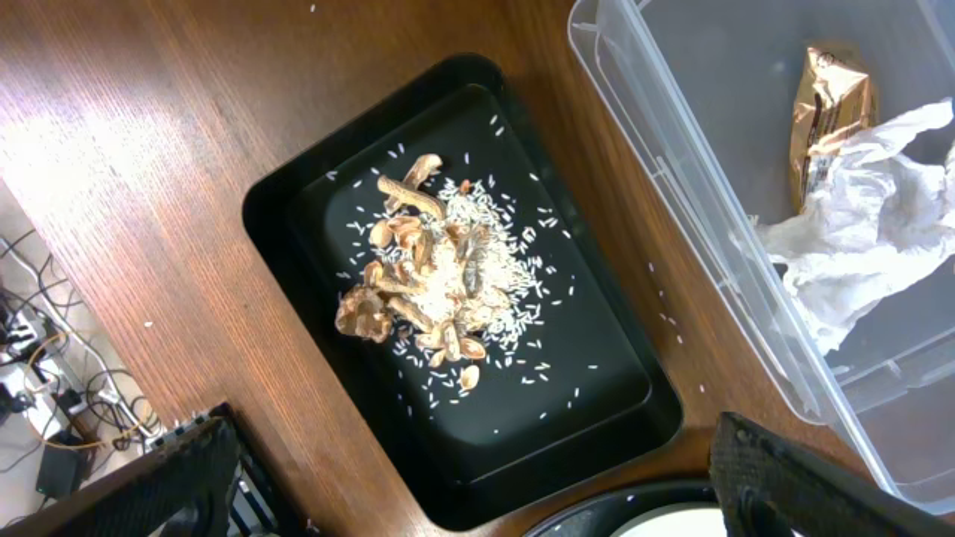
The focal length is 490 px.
Tell me which way, left or right, the TCP should go for the gold wrapper. Reply in plain English. Right, that's it.
how far is the hand from the shallow black tray at (485,454) at the finger tips
In inches, please. Reply in plain English. I'd put it at 11.3 inches.
what's the forward distance to the gold wrapper from the fingertips along the tool axis
In inches, please. Reply in plain English. Roughly 8.3 inches.
